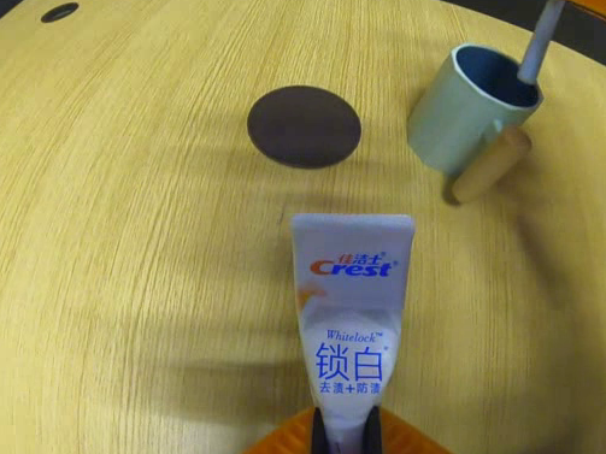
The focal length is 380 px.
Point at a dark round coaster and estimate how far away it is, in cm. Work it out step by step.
Position in the image: (304, 128)
Edge pixels: (247, 127), (362, 127)
Size in pixels = 362 − 247 = 115 px
Real size ≈ 11.5 cm
Depth = focal length × real size / size in pixels = 380 × 11.5 / 115 = 38.0 cm
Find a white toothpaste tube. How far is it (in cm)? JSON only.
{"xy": [349, 316], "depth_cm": 13.2}
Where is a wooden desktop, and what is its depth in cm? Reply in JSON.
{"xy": [54, 266], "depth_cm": 26.5}
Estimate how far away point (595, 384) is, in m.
0.31
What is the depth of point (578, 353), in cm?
32.4
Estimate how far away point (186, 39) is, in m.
0.40
